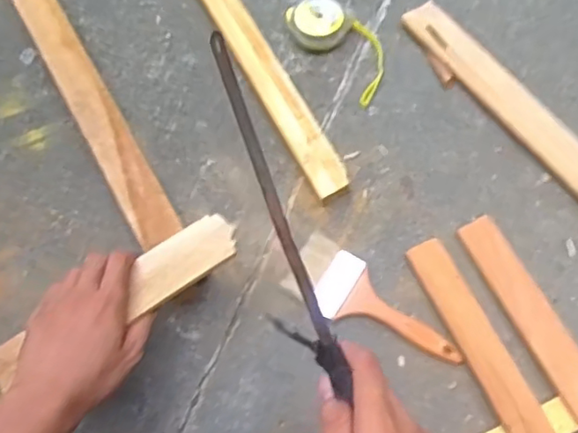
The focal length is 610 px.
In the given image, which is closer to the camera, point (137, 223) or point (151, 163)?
point (137, 223)

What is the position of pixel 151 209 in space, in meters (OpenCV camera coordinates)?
(-0.142, -0.008, 0.633)

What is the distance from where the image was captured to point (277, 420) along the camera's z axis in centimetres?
58.7

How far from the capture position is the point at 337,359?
0.386 metres

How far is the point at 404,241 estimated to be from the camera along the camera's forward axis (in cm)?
63.1

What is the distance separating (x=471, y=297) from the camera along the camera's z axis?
23.42 inches

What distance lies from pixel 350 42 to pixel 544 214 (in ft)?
1.002

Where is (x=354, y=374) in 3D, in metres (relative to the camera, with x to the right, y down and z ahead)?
(0.041, 0.099, 0.380)

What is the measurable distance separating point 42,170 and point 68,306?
0.880ft

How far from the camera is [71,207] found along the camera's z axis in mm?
689

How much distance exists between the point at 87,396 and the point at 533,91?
0.564 metres

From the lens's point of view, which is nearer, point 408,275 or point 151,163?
point 408,275

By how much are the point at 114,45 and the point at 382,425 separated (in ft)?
1.972

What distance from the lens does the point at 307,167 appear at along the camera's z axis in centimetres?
65.7

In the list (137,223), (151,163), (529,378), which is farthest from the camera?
(151,163)

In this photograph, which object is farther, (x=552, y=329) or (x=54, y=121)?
(x=54, y=121)

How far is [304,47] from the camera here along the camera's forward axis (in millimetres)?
738

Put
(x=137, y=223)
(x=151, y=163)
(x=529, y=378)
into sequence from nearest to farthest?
(x=529, y=378)
(x=137, y=223)
(x=151, y=163)

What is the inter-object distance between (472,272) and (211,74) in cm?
37.7

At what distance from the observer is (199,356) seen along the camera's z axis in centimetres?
61.0

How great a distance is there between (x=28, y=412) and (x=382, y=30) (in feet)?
1.840

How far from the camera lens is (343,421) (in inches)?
14.89

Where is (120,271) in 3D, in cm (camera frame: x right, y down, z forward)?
(-14.3, 4.7, 52.2)
